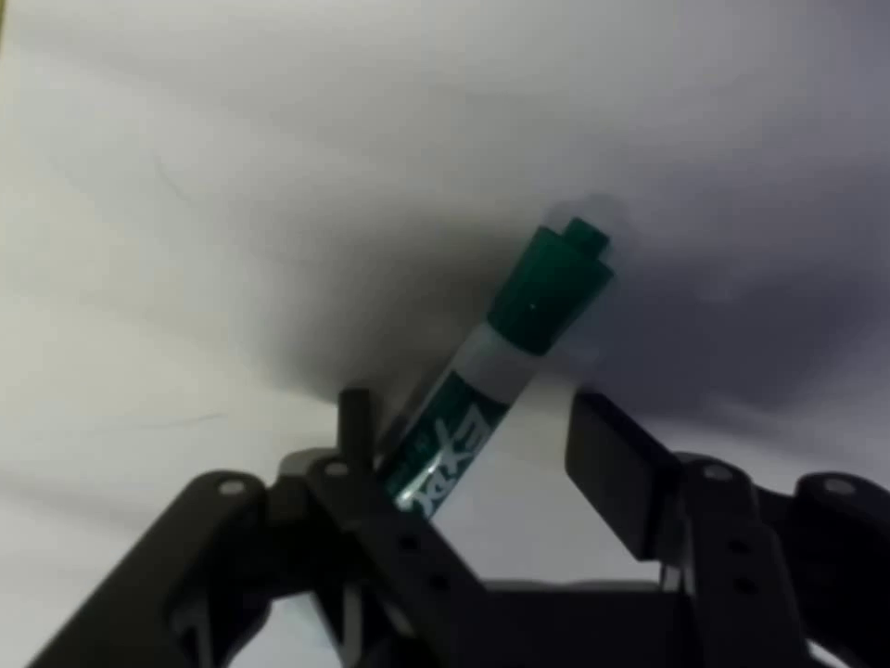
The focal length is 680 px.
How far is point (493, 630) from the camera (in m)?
0.076
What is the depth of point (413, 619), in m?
0.080
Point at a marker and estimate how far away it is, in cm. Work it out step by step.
Position in the image: (558, 276)
Endpoints: (464, 342), (524, 387)
Span in pixels = sqrt((524 - 464)**2 + (387 - 342)**2) = 75 px
Real span ~ 1.7 cm
Depth = focal length * real span / span in pixels = 680 * 1.7 / 75 = 15.4 cm
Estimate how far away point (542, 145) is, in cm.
14.3
